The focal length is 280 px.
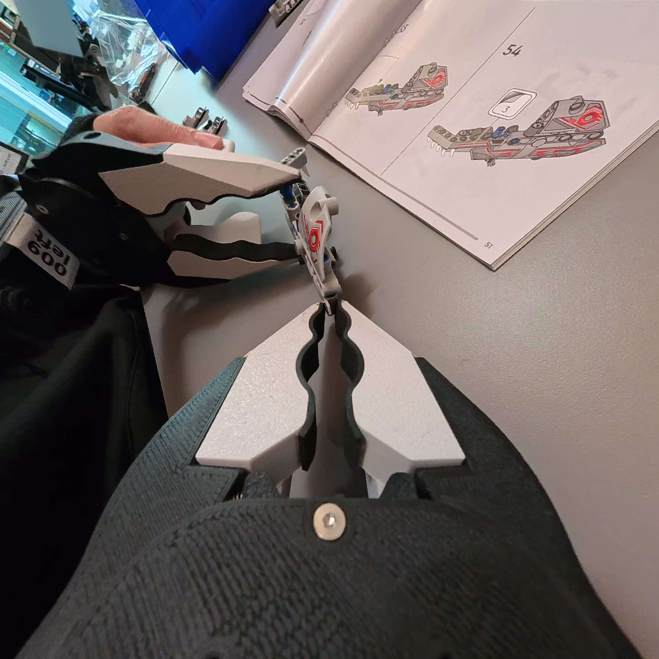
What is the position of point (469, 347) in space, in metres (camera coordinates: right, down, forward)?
(0.061, 0.008, 0.122)

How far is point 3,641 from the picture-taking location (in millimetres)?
152

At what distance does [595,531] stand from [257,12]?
0.591 m

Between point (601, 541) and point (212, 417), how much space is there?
0.123m

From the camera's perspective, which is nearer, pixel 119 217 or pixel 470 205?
pixel 470 205

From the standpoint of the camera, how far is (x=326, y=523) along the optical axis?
5.3cm

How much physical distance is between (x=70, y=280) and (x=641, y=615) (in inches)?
11.54

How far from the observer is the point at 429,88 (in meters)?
0.177

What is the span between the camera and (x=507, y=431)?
106mm

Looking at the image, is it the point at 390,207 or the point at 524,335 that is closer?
the point at 524,335

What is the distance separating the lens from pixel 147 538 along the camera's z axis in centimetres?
5.1

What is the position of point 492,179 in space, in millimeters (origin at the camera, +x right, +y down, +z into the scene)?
(81, -74, 137)

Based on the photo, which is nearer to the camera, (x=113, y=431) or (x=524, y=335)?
(x=524, y=335)

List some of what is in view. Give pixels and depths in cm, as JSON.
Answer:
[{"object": "bench", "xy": [499, 356], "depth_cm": 11.4}, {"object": "assembly", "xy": [317, 246], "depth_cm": 12.3}, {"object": "booklet", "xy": [463, 107], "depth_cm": 15.9}]

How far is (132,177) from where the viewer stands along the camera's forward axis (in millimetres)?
141

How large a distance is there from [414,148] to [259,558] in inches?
8.01

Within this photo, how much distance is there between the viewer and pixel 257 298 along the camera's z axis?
0.211 meters

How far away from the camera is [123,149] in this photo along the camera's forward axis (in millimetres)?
131
